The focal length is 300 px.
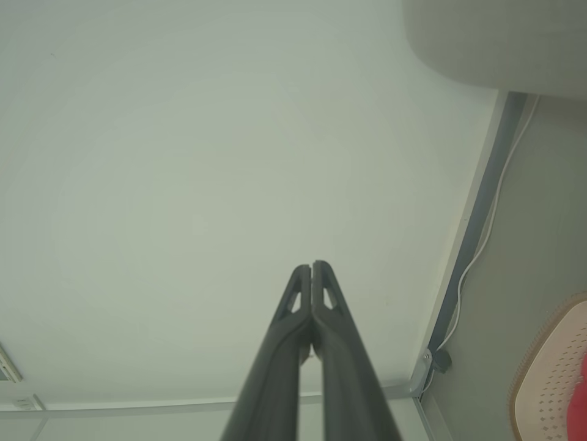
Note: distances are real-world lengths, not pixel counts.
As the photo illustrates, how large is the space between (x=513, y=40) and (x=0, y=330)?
3.803 ft

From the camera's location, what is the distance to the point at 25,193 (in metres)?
0.63

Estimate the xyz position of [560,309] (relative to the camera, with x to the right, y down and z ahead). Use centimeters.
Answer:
(34.3, 11.3, 35.4)

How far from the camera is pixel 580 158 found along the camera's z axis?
0.49 meters

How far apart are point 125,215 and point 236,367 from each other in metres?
0.55

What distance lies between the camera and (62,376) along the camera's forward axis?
0.86 m

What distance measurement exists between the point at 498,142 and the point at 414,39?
39.3 centimetres

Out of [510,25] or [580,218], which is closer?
[510,25]

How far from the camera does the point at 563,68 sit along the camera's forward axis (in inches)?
7.85

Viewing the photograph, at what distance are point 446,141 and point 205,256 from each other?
1.990 ft

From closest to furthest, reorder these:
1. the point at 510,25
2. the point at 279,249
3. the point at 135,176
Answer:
the point at 510,25 < the point at 135,176 < the point at 279,249

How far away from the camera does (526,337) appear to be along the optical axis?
1.924 feet

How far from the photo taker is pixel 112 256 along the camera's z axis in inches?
27.85

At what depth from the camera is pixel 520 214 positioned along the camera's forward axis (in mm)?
620

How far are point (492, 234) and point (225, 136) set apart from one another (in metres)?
0.66

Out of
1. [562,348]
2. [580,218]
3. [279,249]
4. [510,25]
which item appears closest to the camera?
[510,25]

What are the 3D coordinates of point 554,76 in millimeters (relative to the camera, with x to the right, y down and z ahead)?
(195, -108, 217)

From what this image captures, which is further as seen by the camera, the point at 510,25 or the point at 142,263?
the point at 142,263

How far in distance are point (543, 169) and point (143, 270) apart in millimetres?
893

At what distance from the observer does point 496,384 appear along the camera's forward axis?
0.67 meters

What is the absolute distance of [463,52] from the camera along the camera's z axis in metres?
0.30

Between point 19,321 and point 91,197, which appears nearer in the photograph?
point 91,197

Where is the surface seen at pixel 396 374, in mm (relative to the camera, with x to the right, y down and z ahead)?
(357, 535, 991)
